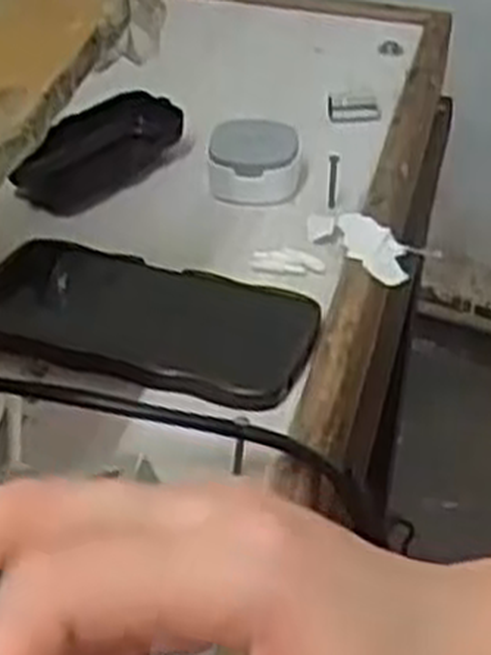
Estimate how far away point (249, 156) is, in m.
0.655
